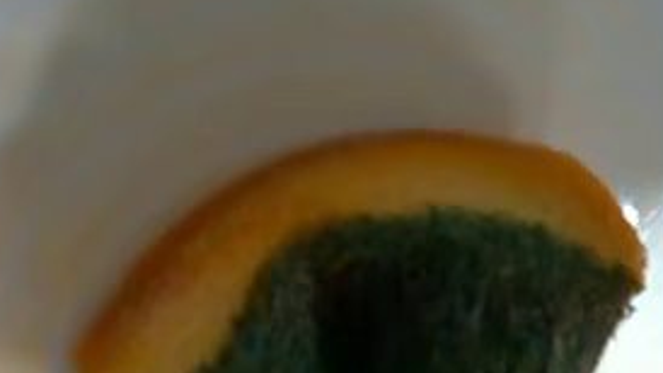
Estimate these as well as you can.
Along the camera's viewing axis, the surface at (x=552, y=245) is 3.4 in out.
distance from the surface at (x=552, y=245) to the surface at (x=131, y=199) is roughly 1.8 in
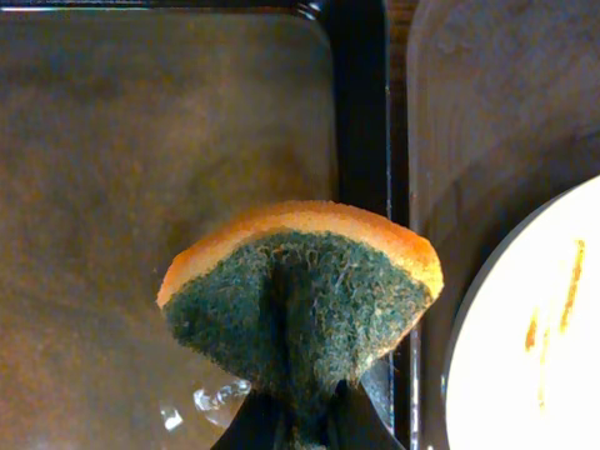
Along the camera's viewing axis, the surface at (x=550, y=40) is 6.5 in out.
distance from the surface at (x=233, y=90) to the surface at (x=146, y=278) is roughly 3.1 in
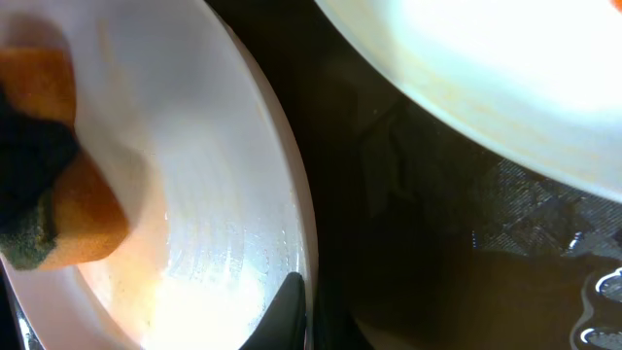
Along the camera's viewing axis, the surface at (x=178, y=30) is 4.1 in out.
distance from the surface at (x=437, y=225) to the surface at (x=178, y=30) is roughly 4.0 in
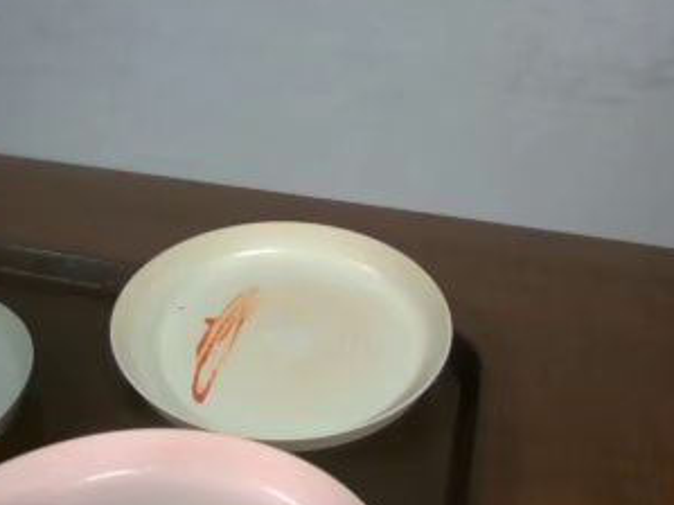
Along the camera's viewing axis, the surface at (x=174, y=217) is 23.5 in out.
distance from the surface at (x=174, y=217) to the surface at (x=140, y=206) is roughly 1.4 in
